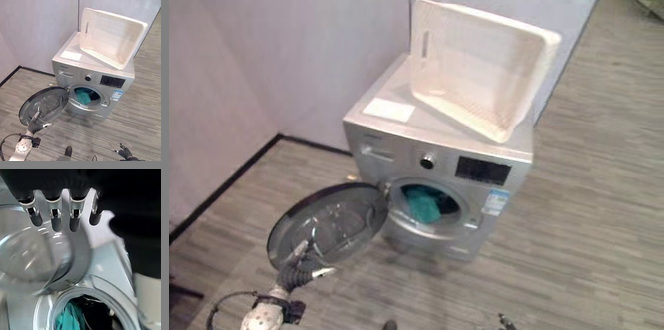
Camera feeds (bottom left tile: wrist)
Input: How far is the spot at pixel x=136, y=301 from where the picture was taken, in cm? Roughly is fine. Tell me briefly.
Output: From the lens, the spot at pixel x=136, y=301 is about 41 centimeters away.
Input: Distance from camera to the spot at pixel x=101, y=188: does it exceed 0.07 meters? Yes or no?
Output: No.
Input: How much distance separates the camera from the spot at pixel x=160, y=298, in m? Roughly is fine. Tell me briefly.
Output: Along the camera's viewing axis, the spot at pixel x=160, y=298 is 0.08 meters out.
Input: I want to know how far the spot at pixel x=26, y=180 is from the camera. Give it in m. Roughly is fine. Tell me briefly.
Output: The spot at pixel x=26, y=180 lies at roughly 0.07 meters from the camera.
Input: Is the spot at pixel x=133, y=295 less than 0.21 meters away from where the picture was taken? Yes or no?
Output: No.
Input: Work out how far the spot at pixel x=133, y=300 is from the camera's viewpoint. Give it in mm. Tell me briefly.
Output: From the lens, the spot at pixel x=133, y=300 is about 412 millimeters away.
